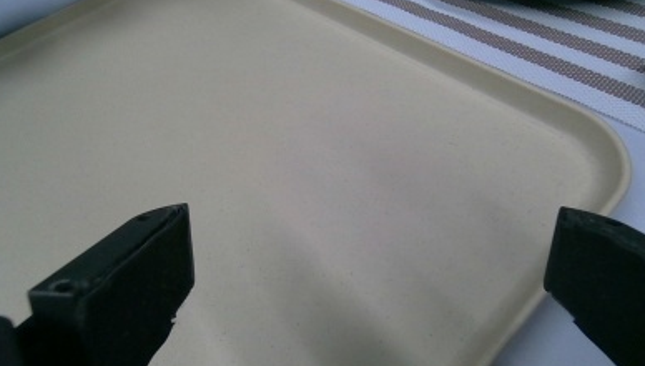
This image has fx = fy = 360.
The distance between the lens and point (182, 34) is 10.4 in.
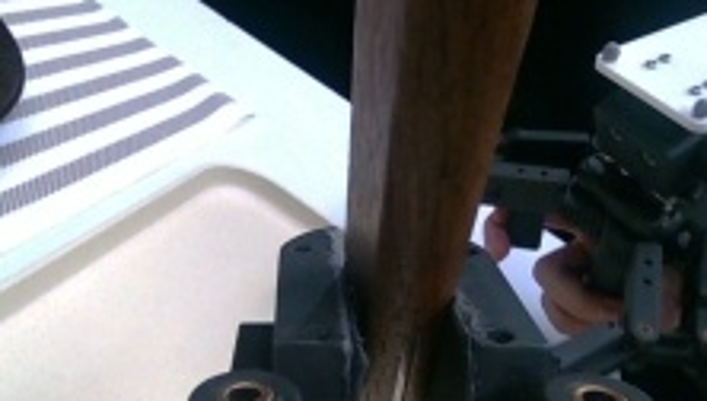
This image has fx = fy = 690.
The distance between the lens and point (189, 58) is 18.6 in.
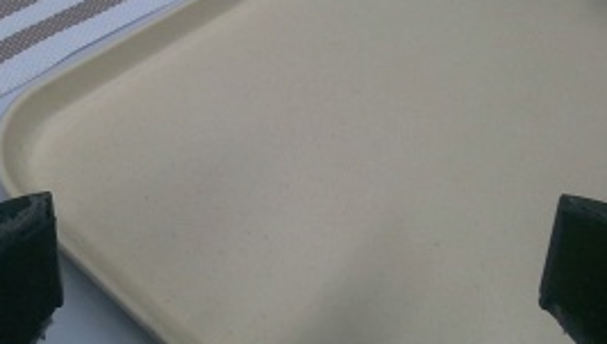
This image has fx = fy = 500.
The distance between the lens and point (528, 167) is 8.1 in.
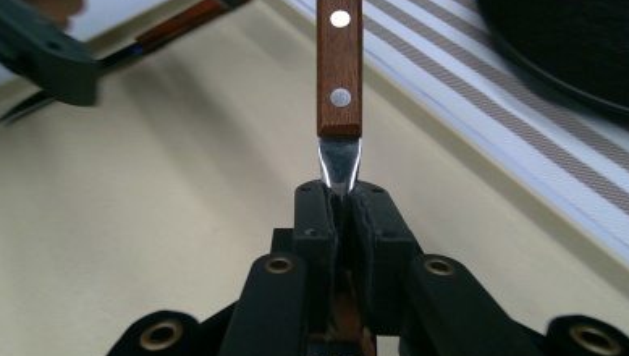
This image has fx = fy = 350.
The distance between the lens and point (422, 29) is 9.8 in.
